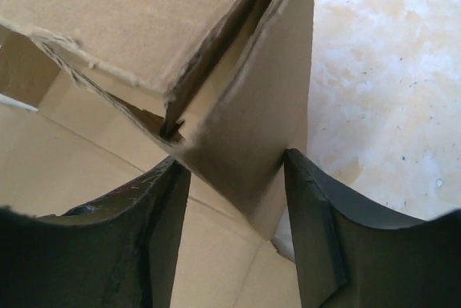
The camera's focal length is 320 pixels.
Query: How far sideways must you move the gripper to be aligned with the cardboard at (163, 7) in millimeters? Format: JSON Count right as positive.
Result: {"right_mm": -13}
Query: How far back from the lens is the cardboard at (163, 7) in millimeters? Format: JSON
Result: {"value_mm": 65}
